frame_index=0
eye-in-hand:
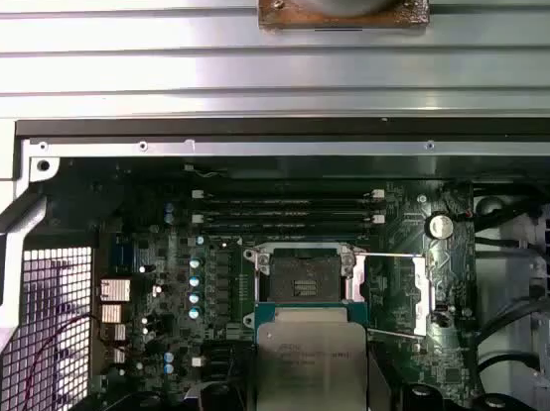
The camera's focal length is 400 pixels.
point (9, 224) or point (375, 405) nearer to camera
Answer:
point (375, 405)
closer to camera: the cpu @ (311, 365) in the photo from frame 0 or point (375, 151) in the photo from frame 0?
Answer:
the cpu @ (311, 365) in the photo from frame 0
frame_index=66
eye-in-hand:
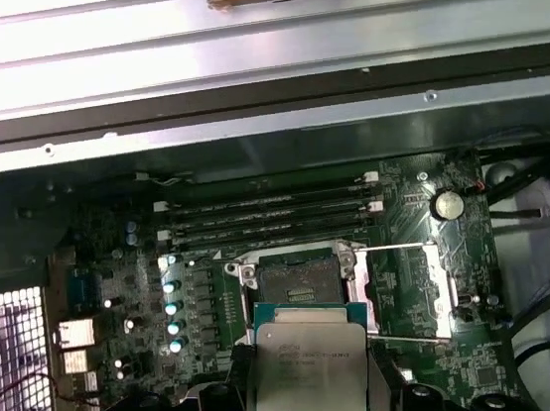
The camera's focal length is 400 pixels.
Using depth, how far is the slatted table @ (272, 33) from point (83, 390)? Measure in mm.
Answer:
296 mm
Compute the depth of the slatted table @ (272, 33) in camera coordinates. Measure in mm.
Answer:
315 mm
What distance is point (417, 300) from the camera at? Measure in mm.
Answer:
276 mm
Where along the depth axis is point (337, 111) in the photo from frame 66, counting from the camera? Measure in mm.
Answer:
138 mm
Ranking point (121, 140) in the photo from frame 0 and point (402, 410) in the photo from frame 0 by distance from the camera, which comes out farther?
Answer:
point (121, 140) in the photo from frame 0
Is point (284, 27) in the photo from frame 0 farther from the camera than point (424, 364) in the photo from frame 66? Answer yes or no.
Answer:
yes
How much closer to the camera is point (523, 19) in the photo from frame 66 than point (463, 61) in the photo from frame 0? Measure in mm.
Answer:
51 mm
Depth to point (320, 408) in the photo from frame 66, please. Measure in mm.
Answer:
149 mm
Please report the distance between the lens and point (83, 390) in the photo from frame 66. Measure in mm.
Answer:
268 mm
